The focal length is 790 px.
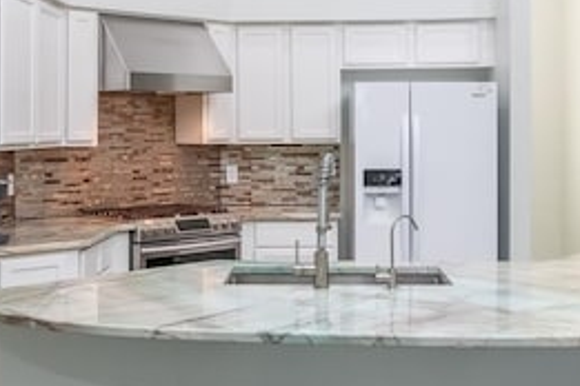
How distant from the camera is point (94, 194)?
5.17 m

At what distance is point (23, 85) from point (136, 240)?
1076 millimetres

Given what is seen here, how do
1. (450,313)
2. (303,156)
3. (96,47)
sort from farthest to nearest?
(303,156), (96,47), (450,313)

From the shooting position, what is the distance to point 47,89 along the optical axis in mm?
4324

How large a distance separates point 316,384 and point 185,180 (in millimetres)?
3307

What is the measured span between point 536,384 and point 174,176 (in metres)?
3.53

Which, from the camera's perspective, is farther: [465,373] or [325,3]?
[325,3]

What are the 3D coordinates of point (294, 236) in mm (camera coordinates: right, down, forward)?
(29, 266, 5168)

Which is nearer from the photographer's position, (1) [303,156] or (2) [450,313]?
(2) [450,313]

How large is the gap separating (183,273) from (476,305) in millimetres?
1060

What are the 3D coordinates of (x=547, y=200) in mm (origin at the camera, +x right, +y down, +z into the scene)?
(2615, 60, 8104)

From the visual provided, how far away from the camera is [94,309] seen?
232 cm

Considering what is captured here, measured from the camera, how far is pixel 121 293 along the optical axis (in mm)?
2536

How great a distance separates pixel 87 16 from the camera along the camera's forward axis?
4.68 meters

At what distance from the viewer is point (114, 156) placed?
528cm

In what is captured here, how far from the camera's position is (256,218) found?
515 centimetres

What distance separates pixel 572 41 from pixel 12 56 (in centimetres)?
552

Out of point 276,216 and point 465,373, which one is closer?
point 465,373

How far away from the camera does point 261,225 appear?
16.9ft

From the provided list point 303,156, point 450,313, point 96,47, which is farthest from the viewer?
point 303,156

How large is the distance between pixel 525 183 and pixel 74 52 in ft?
9.41

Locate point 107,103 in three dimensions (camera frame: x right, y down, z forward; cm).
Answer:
(-121, -61, 523)

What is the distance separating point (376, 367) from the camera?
2.48 metres
